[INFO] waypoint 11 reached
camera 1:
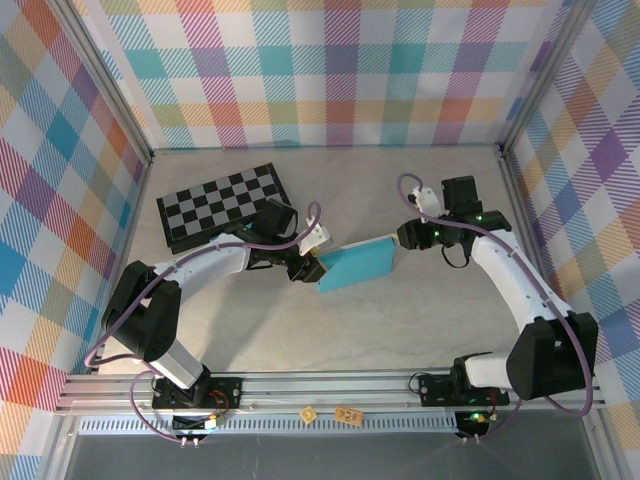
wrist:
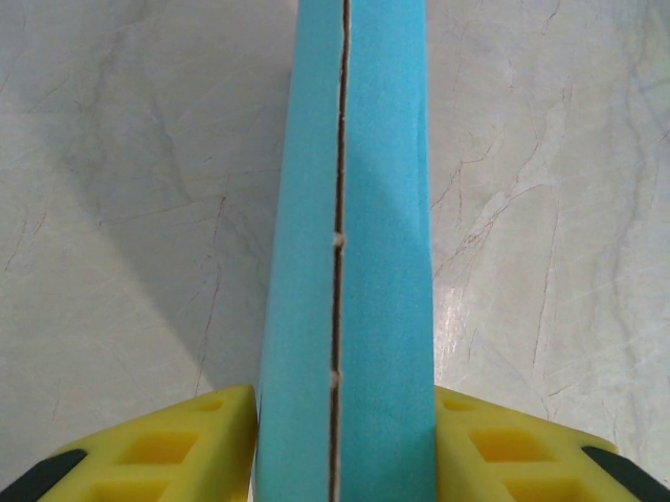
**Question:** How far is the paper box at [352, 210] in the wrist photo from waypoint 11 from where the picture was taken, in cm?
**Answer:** around 7.6 cm

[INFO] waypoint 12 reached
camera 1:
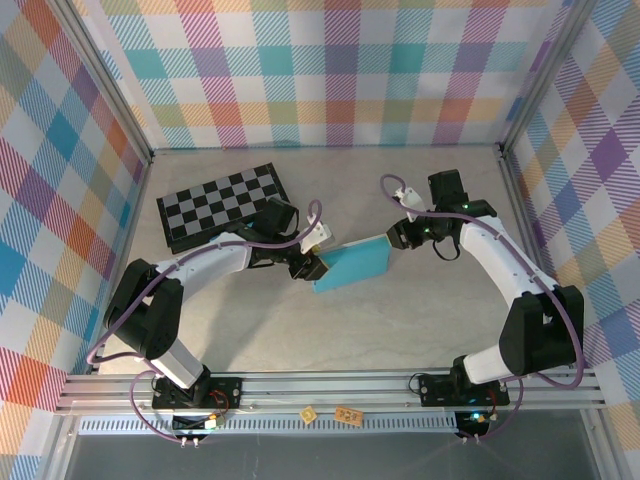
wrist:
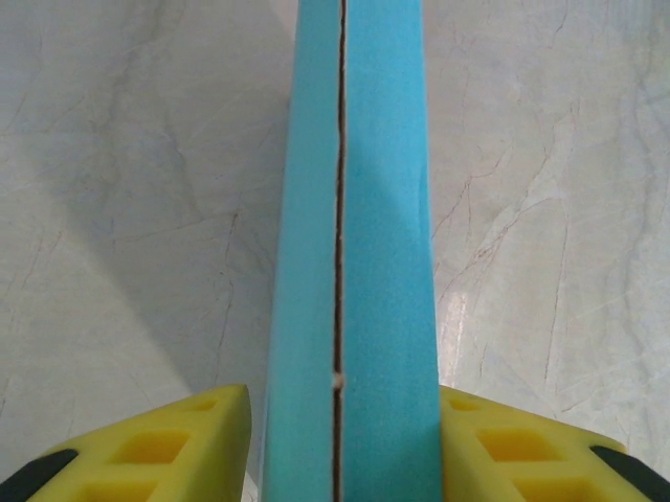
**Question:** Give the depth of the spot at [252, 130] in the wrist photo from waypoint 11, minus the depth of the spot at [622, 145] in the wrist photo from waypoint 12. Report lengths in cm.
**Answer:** -6.7 cm

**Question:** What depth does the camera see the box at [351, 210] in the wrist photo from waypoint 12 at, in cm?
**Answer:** around 7.7 cm

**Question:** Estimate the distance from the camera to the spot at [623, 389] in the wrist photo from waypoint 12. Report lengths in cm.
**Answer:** around 22.9 cm

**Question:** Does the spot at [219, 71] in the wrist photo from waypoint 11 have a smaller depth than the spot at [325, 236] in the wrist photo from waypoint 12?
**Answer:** no

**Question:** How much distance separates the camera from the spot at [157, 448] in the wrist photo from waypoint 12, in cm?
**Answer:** around 7.1 cm

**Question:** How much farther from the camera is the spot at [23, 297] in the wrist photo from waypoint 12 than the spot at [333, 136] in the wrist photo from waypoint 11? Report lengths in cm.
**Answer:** 9.8 cm

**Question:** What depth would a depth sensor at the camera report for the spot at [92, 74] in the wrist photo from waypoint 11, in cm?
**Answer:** around 21.2 cm

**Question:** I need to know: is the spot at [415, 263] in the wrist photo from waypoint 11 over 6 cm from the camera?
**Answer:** yes

